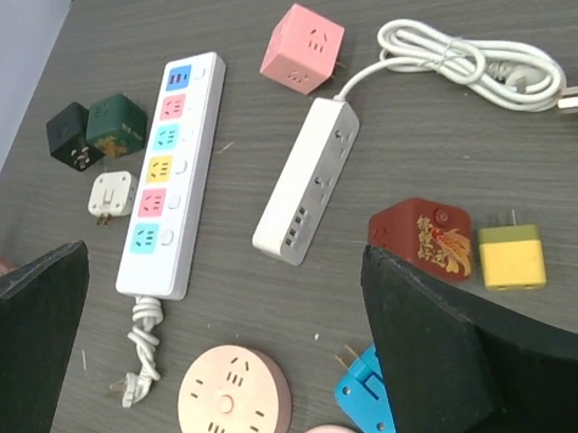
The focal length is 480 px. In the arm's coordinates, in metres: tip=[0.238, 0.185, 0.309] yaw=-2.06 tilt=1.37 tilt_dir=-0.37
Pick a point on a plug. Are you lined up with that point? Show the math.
Plug: at (570, 97)
Going straight down, the gripper lands at: (412, 368)
Gap right in the image ≈ 0.156 m
Gap up in the image ≈ 0.190 m
Image right, in the arm's axes = (cos(yaw), sin(yaw)) = (cos(-2.06), sin(-2.06)) = (-0.470, -0.883)
Image up, in the arm's axes = (-sin(yaw), cos(yaw)) = (0.883, -0.470)
Move = gap right × image right + gap up × image up = 0.156 × (-0.470, -0.883) + 0.190 × (0.883, -0.470) = (0.094, -0.227) m
New position = tip + move = (0.238, 0.185) + (0.094, -0.227) = (0.332, -0.042) m
Length of the move = √(0.094² + (-0.227)²) = 0.246 m
Lined up (within 0.02 m)? 0.246 ≥ 0.02, so no
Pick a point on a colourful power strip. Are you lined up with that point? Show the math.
Colourful power strip: at (168, 170)
Going straight down, the gripper lands at: (412, 368)
Gap right in the image ≈ -0.225 m
Gap up in the image ≈ 0.225 m
Image right, in the arm's axes = (cos(yaw), sin(yaw)) = (cos(-2.06), sin(-2.06)) = (-0.470, -0.883)
Image up, in the arm's axes = (-sin(yaw), cos(yaw)) = (0.883, -0.470)
Move = gap right × image right + gap up × image up = -0.225 × (-0.470, -0.883) + 0.225 × (0.883, -0.470) = (0.304, 0.093) m
New position = tip + move = (0.238, 0.185) + (0.304, 0.093) = (0.542, 0.278) m
Length of the move = √(0.304² + 0.093²) = 0.318 m
Lined up (within 0.02 m)? 0.318 ≥ 0.02, so no
